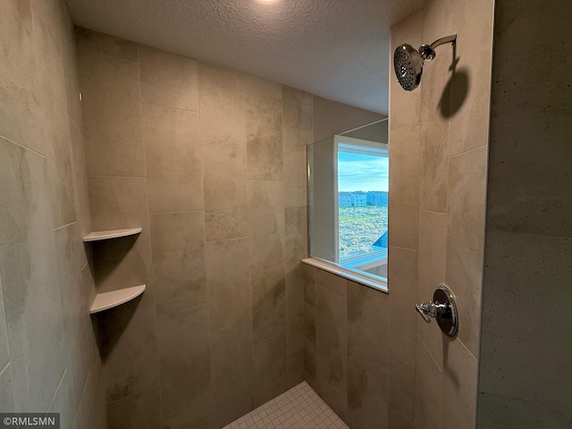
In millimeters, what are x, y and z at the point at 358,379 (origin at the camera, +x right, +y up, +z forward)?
(469, -1063, 1420)

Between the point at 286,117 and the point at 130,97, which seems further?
the point at 286,117

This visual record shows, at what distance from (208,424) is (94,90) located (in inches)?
82.5

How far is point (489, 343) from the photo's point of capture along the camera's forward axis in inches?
17.7

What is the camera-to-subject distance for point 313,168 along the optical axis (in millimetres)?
1843

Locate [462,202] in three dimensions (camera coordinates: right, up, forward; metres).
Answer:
(0.57, 0.04, 0.71)

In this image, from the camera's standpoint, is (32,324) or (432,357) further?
(432,357)

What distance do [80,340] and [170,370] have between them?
0.67 m

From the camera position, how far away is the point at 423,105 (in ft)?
3.15

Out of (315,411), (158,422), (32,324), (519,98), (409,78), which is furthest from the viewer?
(315,411)

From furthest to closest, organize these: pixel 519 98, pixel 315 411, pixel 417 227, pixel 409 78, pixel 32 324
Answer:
pixel 315 411 > pixel 417 227 > pixel 409 78 > pixel 32 324 > pixel 519 98

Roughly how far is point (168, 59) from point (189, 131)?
40 cm

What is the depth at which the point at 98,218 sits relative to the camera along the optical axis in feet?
3.65

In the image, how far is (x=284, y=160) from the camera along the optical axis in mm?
1684

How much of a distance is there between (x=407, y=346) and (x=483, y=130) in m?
1.03

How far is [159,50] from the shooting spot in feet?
4.02

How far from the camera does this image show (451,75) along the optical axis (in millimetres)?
766

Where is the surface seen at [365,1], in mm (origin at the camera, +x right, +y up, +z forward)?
(346, 923, 954)

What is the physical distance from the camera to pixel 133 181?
118 centimetres

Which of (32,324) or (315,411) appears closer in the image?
(32,324)

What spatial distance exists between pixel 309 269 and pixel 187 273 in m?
0.89

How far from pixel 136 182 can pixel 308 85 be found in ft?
4.44

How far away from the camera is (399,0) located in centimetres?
95
